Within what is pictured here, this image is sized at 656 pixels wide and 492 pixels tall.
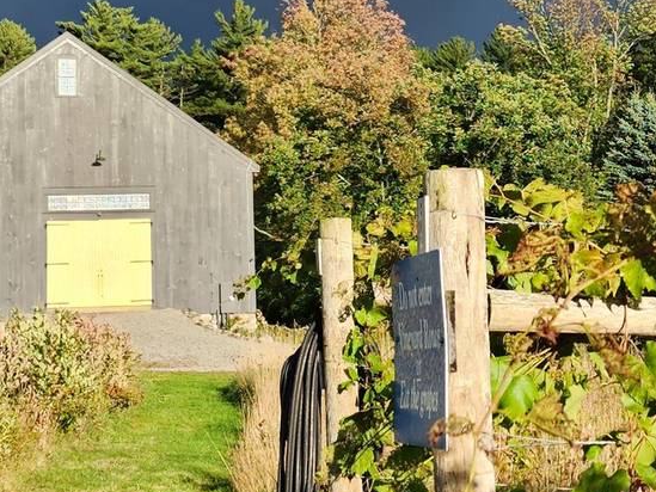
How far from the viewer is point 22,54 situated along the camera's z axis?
55.2 metres

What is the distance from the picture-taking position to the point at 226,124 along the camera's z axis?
46.7 m

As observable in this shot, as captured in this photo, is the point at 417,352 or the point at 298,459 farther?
the point at 298,459

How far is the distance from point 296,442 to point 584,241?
2.20 metres

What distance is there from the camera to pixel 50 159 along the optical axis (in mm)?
26766

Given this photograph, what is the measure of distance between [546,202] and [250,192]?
2382 centimetres

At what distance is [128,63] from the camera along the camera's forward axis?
2232 inches

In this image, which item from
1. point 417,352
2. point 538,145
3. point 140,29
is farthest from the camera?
point 140,29

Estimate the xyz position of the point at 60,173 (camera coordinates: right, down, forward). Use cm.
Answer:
(-631, -170, 2676)

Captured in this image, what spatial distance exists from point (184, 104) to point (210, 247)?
96.4ft

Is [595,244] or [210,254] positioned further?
[210,254]

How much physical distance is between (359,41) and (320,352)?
4089cm

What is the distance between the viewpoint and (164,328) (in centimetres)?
2451

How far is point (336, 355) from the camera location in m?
5.33

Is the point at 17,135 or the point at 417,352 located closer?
the point at 417,352

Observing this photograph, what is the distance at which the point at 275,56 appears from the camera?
147 ft

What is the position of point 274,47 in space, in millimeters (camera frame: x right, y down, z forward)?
(-2141, -7926, 45165)

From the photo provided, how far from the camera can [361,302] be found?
5.22m

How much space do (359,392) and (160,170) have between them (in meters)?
22.2

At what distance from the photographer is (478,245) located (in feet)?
10.6

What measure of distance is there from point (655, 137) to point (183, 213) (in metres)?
15.3

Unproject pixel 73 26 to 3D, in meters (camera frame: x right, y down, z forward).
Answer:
(-12.97, -11.18, 57.93)

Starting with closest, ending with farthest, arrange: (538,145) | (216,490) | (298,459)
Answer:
1. (298,459)
2. (216,490)
3. (538,145)
